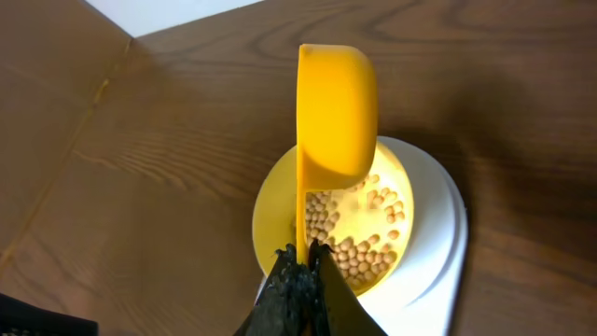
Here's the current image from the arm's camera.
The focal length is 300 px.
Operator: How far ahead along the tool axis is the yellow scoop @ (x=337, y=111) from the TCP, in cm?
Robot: It's 2.8cm.
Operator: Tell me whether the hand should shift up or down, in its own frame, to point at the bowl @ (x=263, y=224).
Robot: Go down.
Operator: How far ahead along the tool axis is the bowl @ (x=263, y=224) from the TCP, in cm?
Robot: It's 12.1cm.
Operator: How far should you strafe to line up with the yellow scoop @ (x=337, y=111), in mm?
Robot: Probably 14mm right.
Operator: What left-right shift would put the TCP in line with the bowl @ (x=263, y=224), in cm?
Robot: Should be 2.5cm left.
